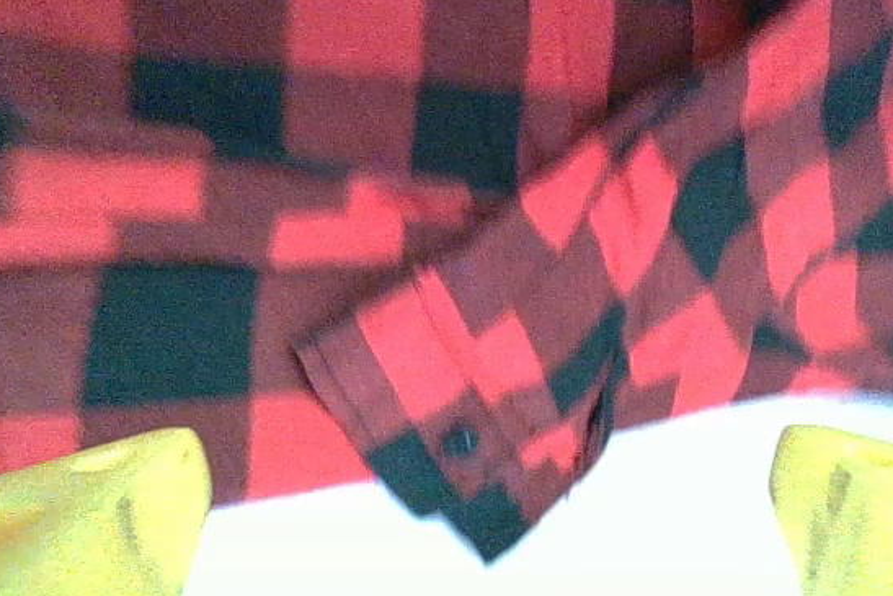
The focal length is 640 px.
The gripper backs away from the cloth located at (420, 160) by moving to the right.
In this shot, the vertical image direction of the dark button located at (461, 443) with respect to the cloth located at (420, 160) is down.
